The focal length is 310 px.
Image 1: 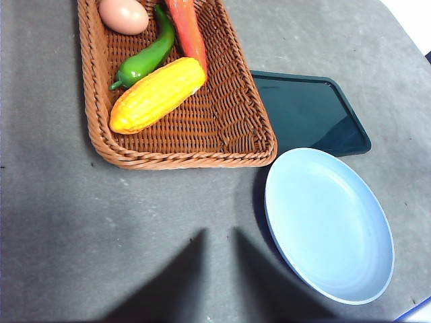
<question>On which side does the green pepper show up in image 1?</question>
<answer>left</answer>
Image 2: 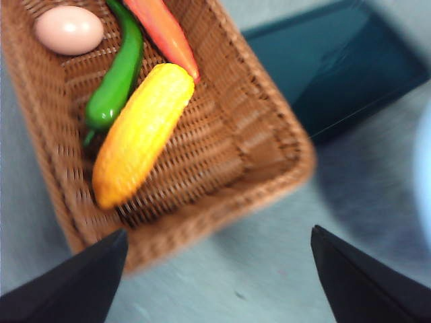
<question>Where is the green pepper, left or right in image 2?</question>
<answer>left</answer>
